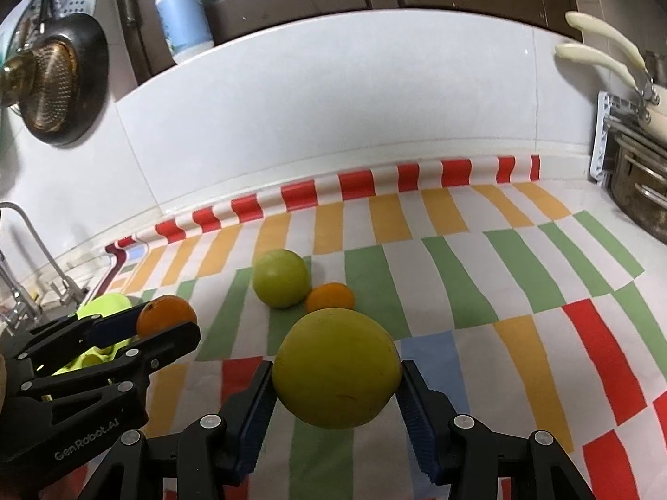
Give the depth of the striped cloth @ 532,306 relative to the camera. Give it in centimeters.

19.0

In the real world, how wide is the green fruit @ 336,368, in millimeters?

44

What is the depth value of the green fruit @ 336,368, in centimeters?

9.3

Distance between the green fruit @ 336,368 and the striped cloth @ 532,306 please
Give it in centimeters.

18.4

